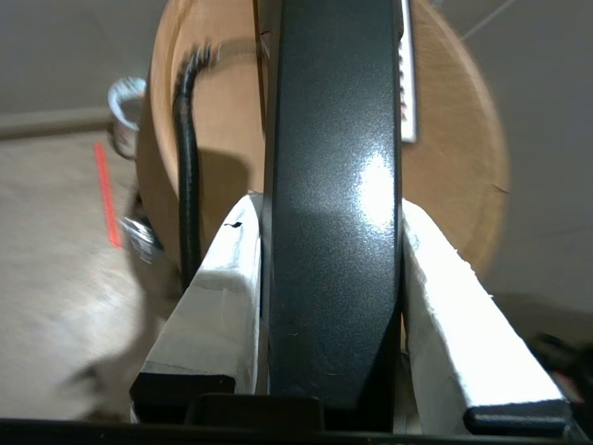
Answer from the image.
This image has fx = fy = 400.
| camera depth of the surface at (34, 180) (cm) | 79 |
| range to the surface at (39, 78) (cm) | 62 |
| the surface at (458, 124) or the surface at (115, 43) farther away | surface at (115, 43) |
